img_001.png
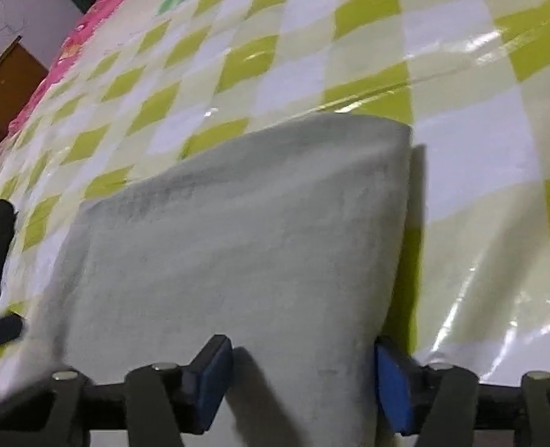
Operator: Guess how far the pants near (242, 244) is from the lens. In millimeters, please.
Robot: roughly 167 mm
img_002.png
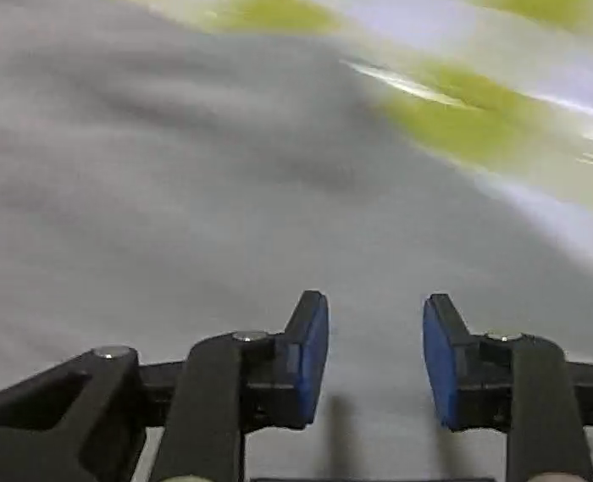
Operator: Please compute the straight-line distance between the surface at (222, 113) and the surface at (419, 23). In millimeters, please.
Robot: roughly 115 mm
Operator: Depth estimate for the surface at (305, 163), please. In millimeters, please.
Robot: roughly 237 mm
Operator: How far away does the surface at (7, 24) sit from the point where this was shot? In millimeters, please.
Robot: roughly 296 mm
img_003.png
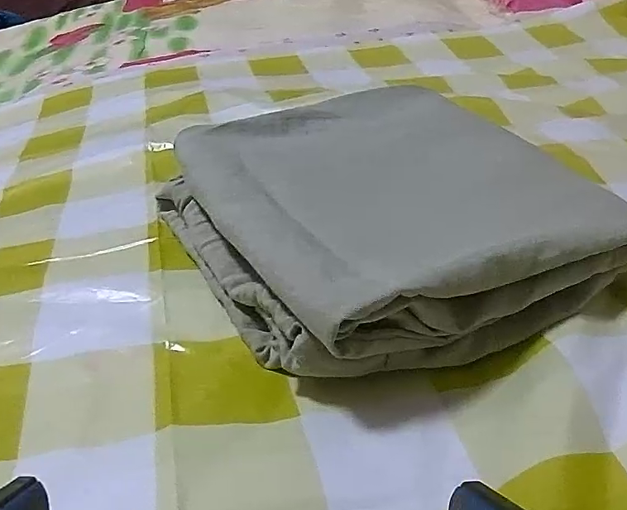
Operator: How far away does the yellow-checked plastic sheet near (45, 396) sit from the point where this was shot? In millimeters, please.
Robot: roughly 228 mm
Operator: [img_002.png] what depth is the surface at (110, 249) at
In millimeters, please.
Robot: roughly 229 mm
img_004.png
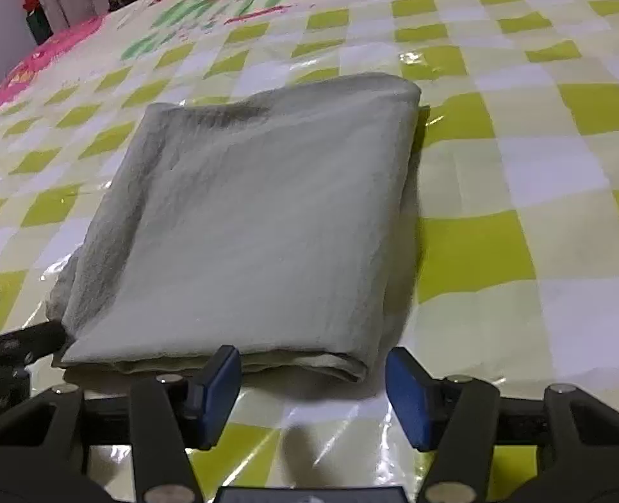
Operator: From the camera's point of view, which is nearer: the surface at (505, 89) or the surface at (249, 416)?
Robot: the surface at (249, 416)
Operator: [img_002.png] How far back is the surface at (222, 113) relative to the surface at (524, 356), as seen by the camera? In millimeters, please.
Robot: roughly 162 mm
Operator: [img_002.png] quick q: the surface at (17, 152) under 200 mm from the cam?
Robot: no
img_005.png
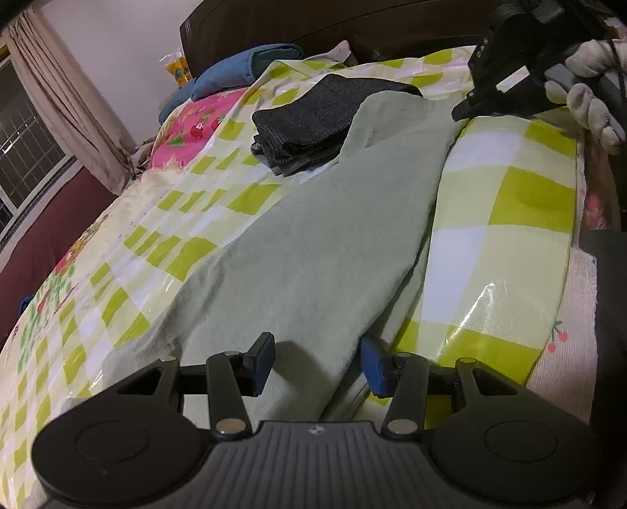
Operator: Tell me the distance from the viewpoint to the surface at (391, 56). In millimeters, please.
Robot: roughly 597 mm
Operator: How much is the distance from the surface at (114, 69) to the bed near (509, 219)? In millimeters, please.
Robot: roughly 2563 mm
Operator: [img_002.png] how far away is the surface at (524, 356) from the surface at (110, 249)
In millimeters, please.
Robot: roughly 171 mm
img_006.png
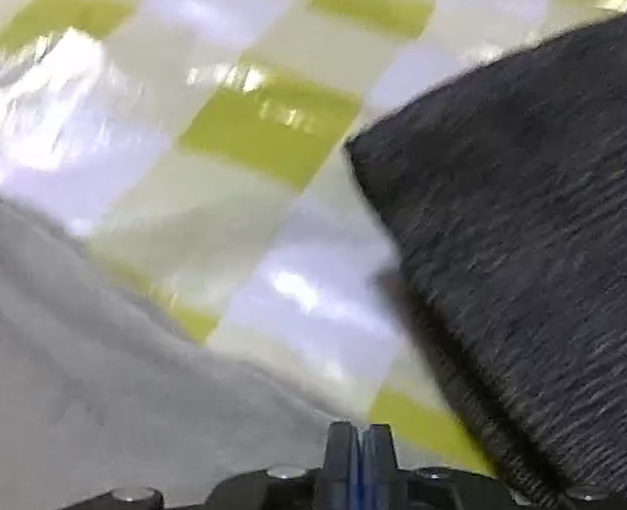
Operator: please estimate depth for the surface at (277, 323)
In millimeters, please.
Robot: roughly 217 mm
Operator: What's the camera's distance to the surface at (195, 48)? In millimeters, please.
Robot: roughly 279 mm
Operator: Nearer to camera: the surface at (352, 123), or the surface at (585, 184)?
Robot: the surface at (585, 184)
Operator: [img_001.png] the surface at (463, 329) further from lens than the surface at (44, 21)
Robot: no
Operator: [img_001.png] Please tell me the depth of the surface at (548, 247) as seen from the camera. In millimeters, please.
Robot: roughly 134 mm
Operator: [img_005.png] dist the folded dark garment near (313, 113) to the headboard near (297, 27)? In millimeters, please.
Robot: roughly 610 mm
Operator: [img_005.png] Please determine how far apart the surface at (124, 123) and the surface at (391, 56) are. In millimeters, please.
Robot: roughly 2061 mm
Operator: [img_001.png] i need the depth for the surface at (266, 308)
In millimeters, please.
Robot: roughly 147 mm
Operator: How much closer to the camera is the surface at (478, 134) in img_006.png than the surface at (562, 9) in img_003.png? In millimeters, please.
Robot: 485 mm
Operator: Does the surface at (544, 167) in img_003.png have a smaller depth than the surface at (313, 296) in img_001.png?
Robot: no
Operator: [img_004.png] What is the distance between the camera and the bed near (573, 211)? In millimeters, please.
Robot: roughly 209 mm
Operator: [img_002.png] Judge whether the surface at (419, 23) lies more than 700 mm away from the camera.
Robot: no
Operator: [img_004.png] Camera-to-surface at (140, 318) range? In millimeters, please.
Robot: roughly 196 mm
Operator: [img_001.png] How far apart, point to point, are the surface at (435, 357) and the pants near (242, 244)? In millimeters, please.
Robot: roughly 79 mm
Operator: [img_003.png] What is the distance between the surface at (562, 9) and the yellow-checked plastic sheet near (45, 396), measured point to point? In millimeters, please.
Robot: roughly 728 mm
